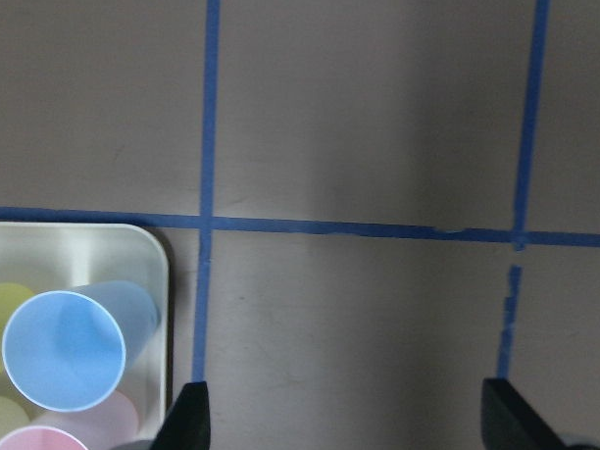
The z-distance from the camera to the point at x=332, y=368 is 36 cm.
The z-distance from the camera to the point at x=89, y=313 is 36 cm.
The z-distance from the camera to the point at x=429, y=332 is 36 cm.
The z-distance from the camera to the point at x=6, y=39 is 35 cm.
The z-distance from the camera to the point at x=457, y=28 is 33 cm.
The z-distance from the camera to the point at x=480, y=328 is 35 cm.
